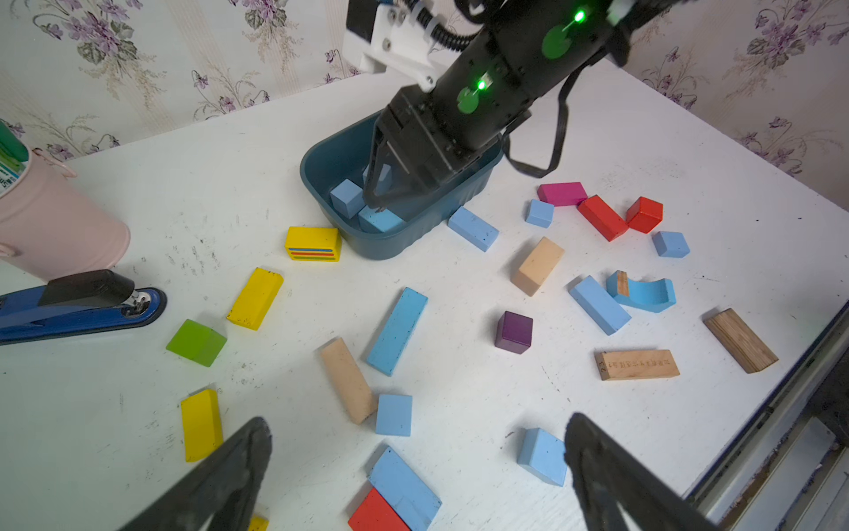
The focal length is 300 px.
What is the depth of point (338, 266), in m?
0.359
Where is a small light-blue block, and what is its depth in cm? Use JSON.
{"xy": [544, 448], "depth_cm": 25.1}
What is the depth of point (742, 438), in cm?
29.0
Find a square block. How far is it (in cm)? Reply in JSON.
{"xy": [196, 341], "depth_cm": 28.1}
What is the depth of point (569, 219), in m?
0.411
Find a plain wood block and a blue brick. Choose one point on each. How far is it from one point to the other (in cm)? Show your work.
Plain wood block: pixel (741, 341), depth ≈ 32.0 cm
Blue brick: pixel (387, 349), depth ≈ 30.1 cm
Gap across the image ≈ 37.9 cm
Depth gap = 32.0 − 30.1 = 1.9 cm
Distance = √(gap across the image² + depth gap²) = √(37.9² + 1.9²) = 37.9 cm
